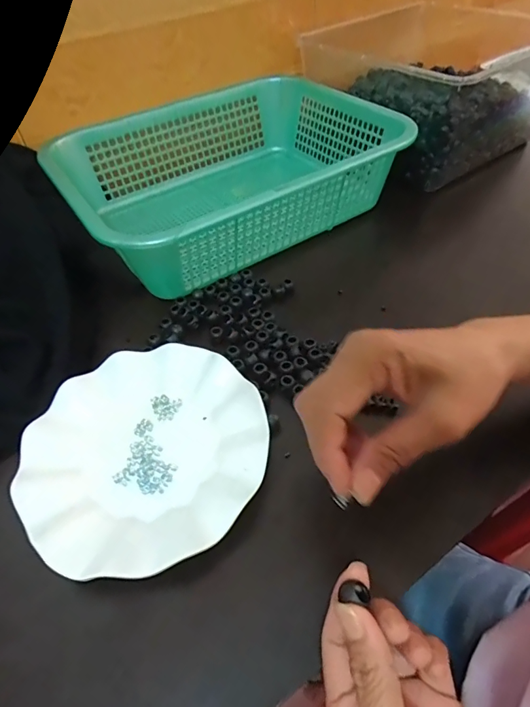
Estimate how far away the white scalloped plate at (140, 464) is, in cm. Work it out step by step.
Edges: (18, 462), (267, 462)
Actual span ≈ 19.5 cm
Span in the image = 267 − 18 = 249 px
Focal length ≈ 410 px
Distance = focal length × actual span / span in the image = 410 × 19.5 / 249 = 32.1 cm
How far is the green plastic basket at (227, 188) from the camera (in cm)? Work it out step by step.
Edges: (85, 229), (410, 119)
Actual span ≈ 43.3 cm
Span in the image = √((410 − 85)² + (229 − 119)²) = 343 px
Distance = focal length × actual span / span in the image = 410 × 43.3 / 343 = 51.8 cm
